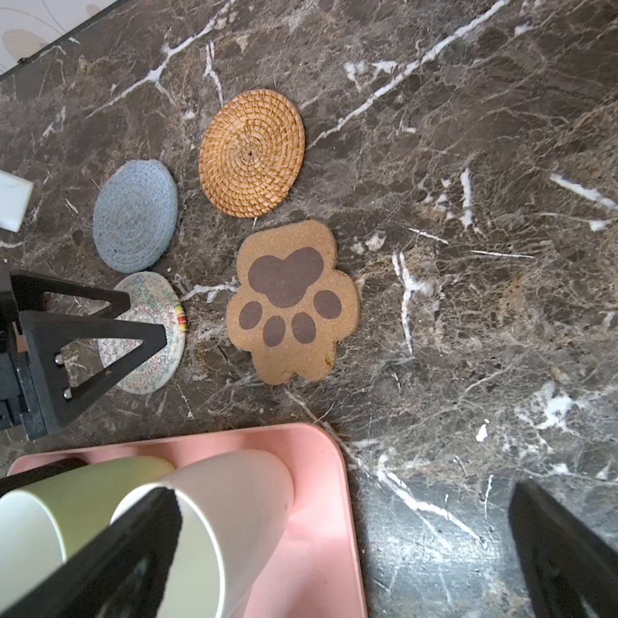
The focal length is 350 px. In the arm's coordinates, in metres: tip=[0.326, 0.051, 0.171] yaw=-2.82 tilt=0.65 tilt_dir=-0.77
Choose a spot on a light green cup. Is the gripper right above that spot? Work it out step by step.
Light green cup: at (24, 546)
Where the gripper would land: (419, 407)
Error right in the image ~ -0.263 m
Error up in the image ~ -0.093 m
Image right, in the arm's axes = (cos(yaw), sin(yaw)) = (cos(-2.82), sin(-2.82)) = (-0.949, -0.316)
Image up, in the arm's axes = (-sin(yaw), cos(yaw)) = (0.316, -0.949)
Move = error right * image right + error up * image up = -0.263 * (-0.949, -0.316) + (-0.093) * (0.316, -0.949) = (0.220, 0.171) m
Target = tip + move = (0.326, 0.051) + (0.220, 0.171) = (0.546, 0.222) m
Distance to move = sqrt(0.220**2 + 0.171**2) = 0.279 m
Lined up (within 0.02 m)? 0.279 >= 0.02, so no
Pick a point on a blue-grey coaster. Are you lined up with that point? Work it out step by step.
Blue-grey coaster: at (134, 220)
Where the gripper would land: (419, 407)
Error right in the image ~ -0.272 m
Error up in the image ~ 0.153 m
Image right, in the arm's axes = (cos(yaw), sin(yaw)) = (cos(-2.82), sin(-2.82)) = (-0.949, -0.316)
Image up, in the arm's axes = (-sin(yaw), cos(yaw)) = (0.316, -0.949)
Move = error right * image right + error up * image up = -0.272 * (-0.949, -0.316) + 0.153 * (0.316, -0.949) = (0.306, -0.059) m
Target = tip + move = (0.326, 0.051) + (0.306, -0.059) = (0.632, -0.008) m
Distance to move = sqrt(0.306**2 + (-0.059)**2) = 0.312 m
Lined up (within 0.02 m)? 0.312 >= 0.02, so no
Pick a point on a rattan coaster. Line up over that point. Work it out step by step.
Rattan coaster: at (251, 157)
Where the gripper would land: (419, 407)
Error right in the image ~ -0.140 m
Error up in the image ~ 0.191 m
Image right, in the arm's axes = (cos(yaw), sin(yaw)) = (cos(-2.82), sin(-2.82)) = (-0.949, -0.316)
Image up, in the arm's axes = (-sin(yaw), cos(yaw)) = (0.316, -0.949)
Move = error right * image right + error up * image up = -0.140 * (-0.949, -0.316) + 0.191 * (0.316, -0.949) = (0.193, -0.137) m
Target = tip + move = (0.326, 0.051) + (0.193, -0.137) = (0.519, -0.086) m
Distance to move = sqrt(0.193**2 + (-0.137)**2) = 0.237 m
Lined up to begin with (within 0.02 m)? 0.237 >= 0.02, so no
